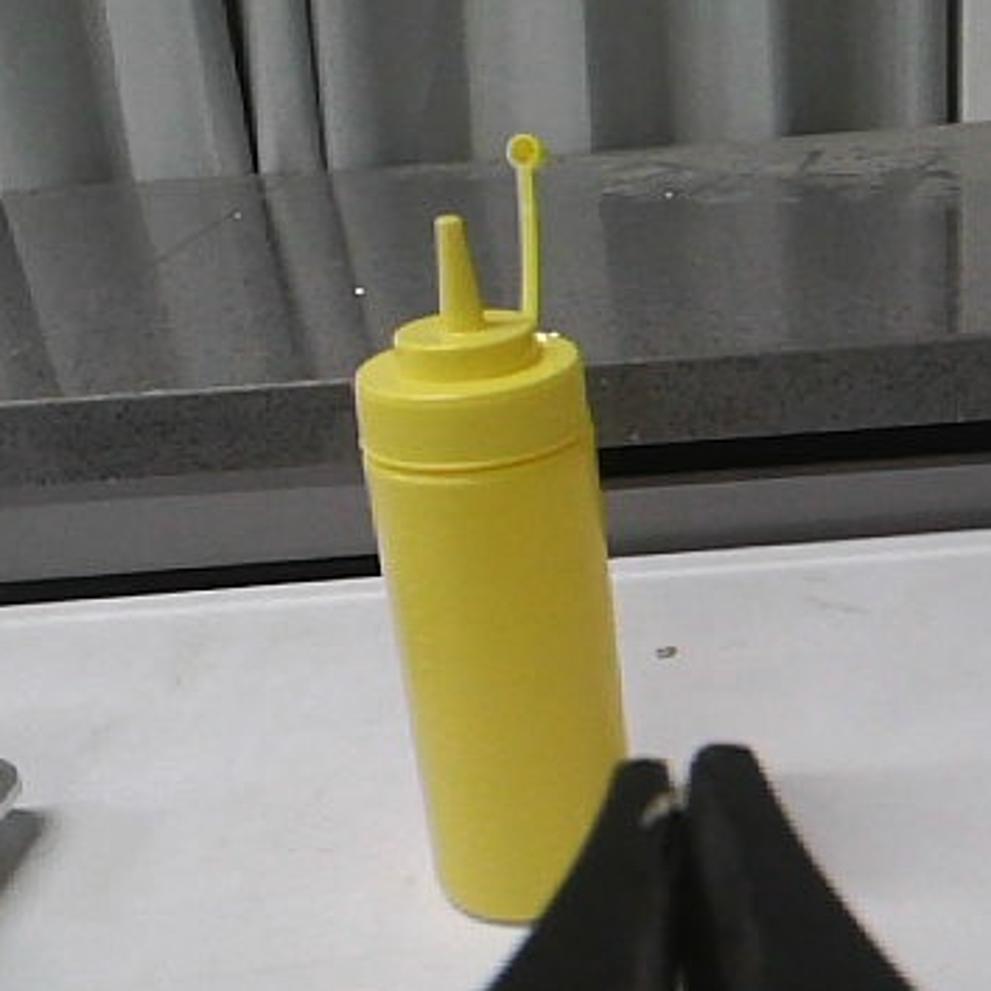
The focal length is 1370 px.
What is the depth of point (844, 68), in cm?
115.4
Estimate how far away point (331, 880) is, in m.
0.41
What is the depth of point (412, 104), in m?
1.19
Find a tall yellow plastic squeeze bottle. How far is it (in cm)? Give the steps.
Position in the image: (471, 412)
Endpoints: (383, 549), (601, 515)
Size in the image = √((601 - 383)² + (549 - 515)²) = 221 px
Actual size ≈ 5.8 cm
Depth = focal length × actual size / size in the image = 1370 × 5.8 / 221 = 36.0 cm
